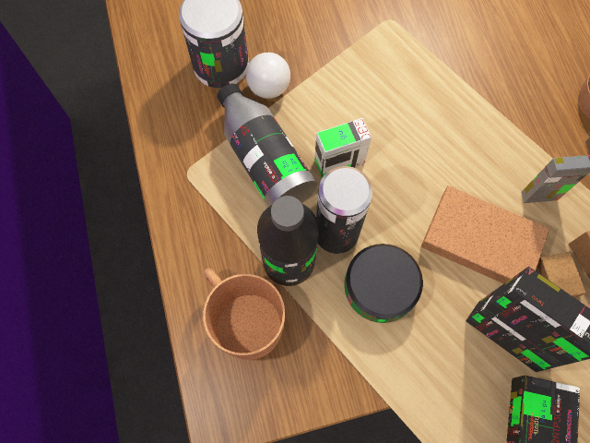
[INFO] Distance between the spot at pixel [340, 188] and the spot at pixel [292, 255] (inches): 3
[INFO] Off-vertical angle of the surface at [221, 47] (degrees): 0
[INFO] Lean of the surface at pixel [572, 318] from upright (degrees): 90
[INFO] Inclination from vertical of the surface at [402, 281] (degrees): 90
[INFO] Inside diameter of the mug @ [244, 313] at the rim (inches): 3
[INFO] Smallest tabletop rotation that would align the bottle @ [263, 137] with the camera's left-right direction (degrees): 60
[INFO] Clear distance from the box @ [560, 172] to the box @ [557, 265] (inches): 3
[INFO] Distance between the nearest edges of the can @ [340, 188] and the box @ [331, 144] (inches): 2
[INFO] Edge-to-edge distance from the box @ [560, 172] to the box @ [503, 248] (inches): 1
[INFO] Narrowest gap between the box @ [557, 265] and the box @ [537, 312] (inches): 2
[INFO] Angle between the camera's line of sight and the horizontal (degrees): 70
